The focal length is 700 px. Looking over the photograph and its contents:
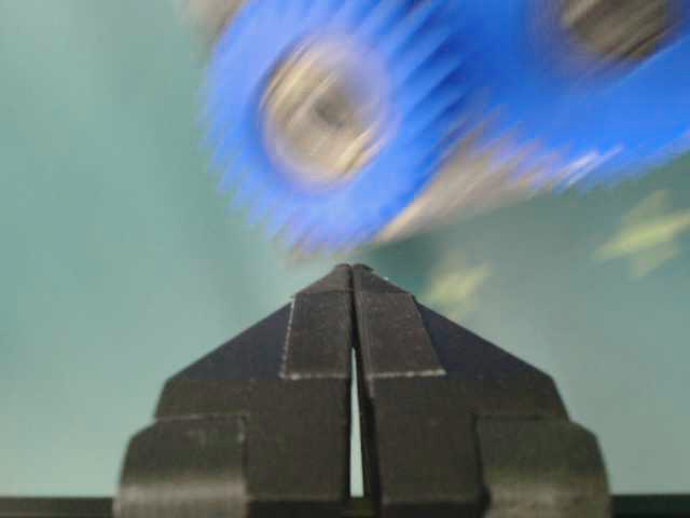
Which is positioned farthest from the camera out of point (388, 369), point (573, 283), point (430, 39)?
point (573, 283)

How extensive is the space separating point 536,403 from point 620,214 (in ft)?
0.577

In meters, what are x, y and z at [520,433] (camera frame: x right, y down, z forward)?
(0.021, 0.019, 0.081)

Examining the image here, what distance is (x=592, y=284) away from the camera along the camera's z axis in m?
0.255

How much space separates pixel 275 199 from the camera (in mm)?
186

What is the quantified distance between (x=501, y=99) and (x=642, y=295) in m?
0.118

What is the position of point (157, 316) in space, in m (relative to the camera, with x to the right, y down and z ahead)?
(-0.077, 0.020, 0.295)

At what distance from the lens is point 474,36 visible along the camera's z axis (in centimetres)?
16.8

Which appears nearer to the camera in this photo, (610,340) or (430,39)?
(430,39)

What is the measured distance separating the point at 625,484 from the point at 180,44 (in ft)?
0.800

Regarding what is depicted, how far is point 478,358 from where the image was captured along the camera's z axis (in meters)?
0.097

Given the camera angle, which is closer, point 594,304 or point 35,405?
point 594,304

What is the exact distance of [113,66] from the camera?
253mm

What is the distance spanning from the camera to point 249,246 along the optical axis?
27.4 cm

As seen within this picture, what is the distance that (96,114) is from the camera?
262 mm

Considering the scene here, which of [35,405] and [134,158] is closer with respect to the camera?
[134,158]

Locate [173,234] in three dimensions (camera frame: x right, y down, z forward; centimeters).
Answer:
(-6.6, -1.4, 27.8)

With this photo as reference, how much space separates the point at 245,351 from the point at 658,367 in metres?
0.213

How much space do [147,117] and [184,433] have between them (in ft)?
0.660

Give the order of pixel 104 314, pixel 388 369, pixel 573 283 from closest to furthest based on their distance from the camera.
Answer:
1. pixel 388 369
2. pixel 573 283
3. pixel 104 314

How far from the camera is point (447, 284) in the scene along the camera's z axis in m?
0.265

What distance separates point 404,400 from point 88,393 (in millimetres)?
265

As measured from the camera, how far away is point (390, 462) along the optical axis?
7.8cm
